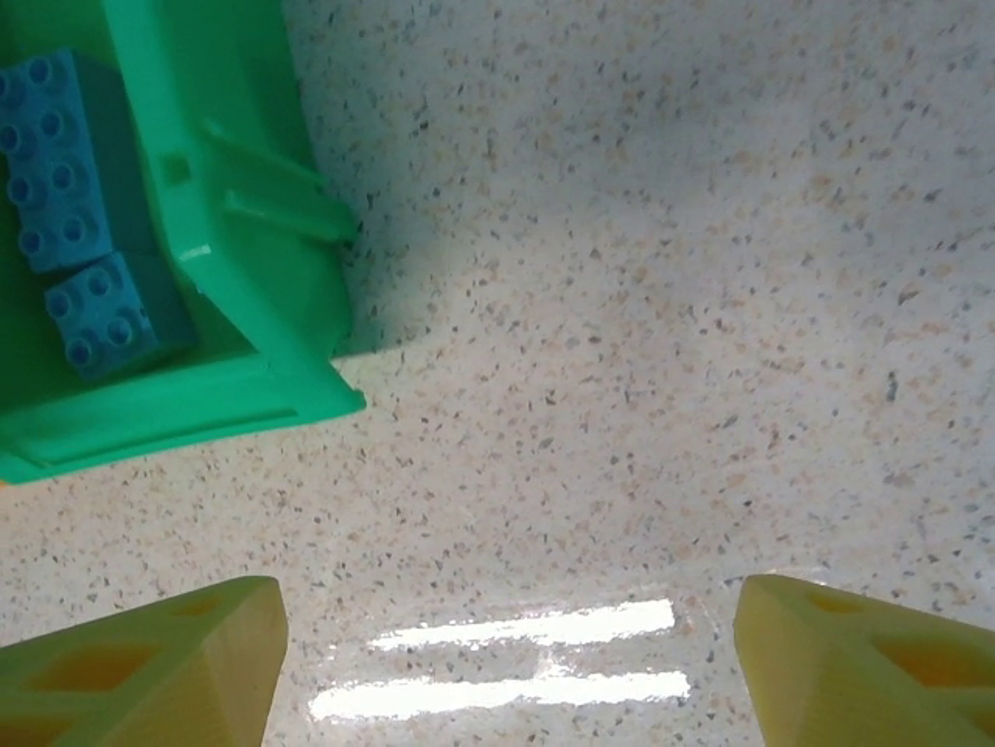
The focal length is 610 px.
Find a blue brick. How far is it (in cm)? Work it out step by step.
Location: (67, 133)
Endpoints: (49, 54), (90, 260)
Apparent size = √((90 − 49)² + (260 − 54)²) = 210 px
Real size ≈ 6.2 cm
Distance = focal length × real size ÷ apparent size = 610 × 6.2 ÷ 210 = 18.0 cm
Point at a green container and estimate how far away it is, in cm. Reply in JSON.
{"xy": [251, 229], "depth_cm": 13.2}
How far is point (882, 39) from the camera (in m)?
0.155
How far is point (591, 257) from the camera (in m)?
0.177
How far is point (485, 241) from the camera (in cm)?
18.3
